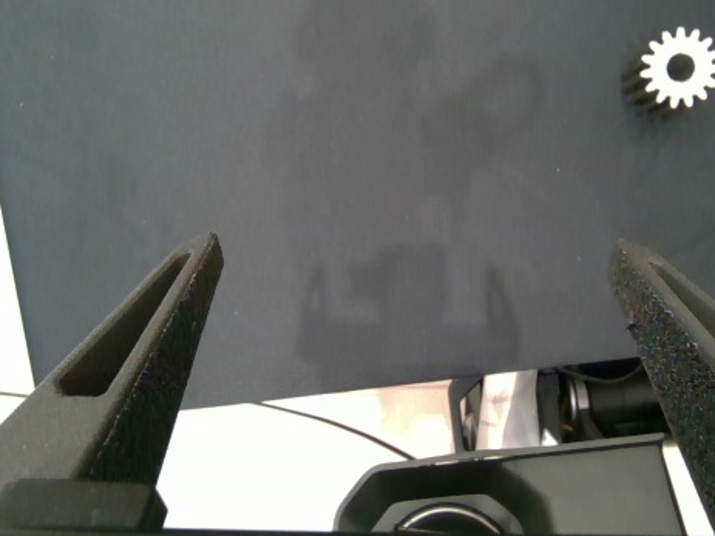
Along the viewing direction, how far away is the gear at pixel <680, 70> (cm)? Maybe 27.0 centimeters.
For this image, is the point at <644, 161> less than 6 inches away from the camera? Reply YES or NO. NO
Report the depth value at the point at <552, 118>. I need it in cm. Estimated at 29.2 centimeters.
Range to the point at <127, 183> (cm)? Estimated at 31.1 centimeters.
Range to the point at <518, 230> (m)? About 0.298 meters from the camera.
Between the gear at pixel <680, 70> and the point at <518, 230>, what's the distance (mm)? About 124 millimeters apart.
